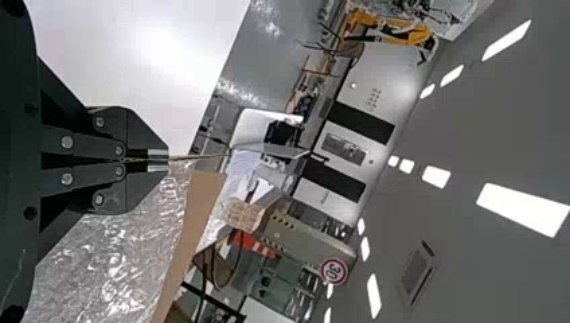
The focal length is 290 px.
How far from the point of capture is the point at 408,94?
10012 millimetres

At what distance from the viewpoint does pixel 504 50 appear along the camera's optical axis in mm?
4569

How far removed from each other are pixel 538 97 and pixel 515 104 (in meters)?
0.425

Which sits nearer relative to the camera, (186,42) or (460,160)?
(186,42)

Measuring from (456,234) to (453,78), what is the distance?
15.417 ft

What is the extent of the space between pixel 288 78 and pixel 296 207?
305.39 inches

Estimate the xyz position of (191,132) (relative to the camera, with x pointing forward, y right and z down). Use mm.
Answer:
(538, -173, -52)

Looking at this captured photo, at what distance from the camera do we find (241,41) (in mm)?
2406

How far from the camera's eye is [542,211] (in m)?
2.274

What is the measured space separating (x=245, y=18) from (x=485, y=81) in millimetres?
4403

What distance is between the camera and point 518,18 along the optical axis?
462.1cm

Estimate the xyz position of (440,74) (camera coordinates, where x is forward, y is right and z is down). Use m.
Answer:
(8.219, 4.404, -2.440)

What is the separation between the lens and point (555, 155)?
2.479 metres

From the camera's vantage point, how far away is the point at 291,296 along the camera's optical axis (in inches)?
434.03

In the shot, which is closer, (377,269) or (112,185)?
(112,185)

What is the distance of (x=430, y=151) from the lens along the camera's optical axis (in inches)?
235.17

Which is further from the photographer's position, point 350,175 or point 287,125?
point 350,175

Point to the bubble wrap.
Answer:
(106,248)
